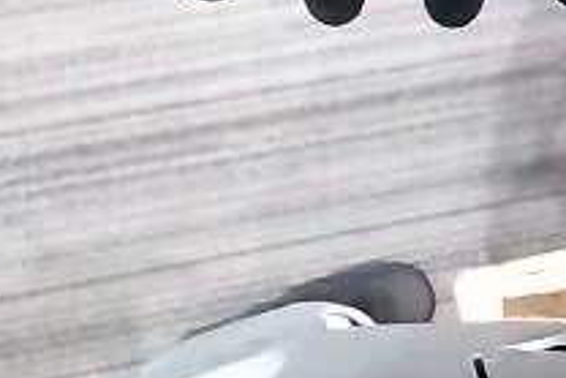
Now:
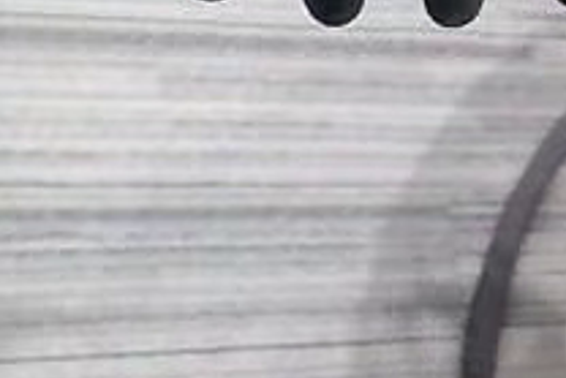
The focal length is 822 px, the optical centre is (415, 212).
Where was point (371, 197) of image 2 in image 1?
[484, 65]
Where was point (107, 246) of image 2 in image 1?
[251, 151]
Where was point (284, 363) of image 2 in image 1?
[428, 232]
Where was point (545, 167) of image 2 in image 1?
out of view
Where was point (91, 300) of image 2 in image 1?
[247, 202]
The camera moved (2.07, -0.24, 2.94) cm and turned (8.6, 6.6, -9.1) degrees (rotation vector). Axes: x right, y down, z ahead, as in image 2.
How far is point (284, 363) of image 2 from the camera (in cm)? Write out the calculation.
In image 1: (428, 232)
Lens distortion: small
Without the rotation = (428, 232) rotated by (-8.6, -6.6, 9.1) degrees = (319, 351)
Parallax in x = 319 - 284 = 35 px
Pixels from centre = 319 - 415 = -96 px
Depth = (focal length * move right - pixels from centre * move ahead) / parallax = (822 * 2.07 - (-96) * 2.94) / 35 = (1701.54 - (-282.24)) / 35 = 1983.78 / 35 = 56.7 cm
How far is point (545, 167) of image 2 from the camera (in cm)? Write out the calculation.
In image 1: out of view, so can't triangulate
Depth by eye ≈ 62.6 cm
